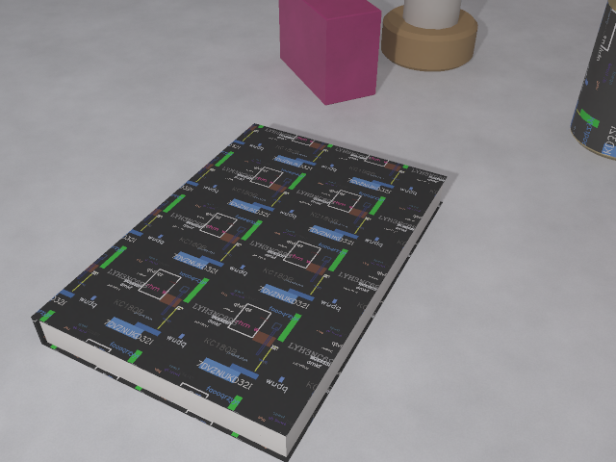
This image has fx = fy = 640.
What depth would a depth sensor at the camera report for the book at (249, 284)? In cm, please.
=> 34.9 centimeters.
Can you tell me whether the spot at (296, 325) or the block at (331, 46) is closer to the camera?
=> The spot at (296, 325).
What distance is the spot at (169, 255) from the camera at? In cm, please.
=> 36.7 centimeters.
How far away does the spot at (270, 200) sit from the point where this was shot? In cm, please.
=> 40.7 centimeters.
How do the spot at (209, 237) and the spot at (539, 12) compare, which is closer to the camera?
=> The spot at (209, 237).
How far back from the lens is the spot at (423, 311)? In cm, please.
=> 36.5 centimeters.
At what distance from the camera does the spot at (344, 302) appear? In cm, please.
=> 33.9 centimeters.
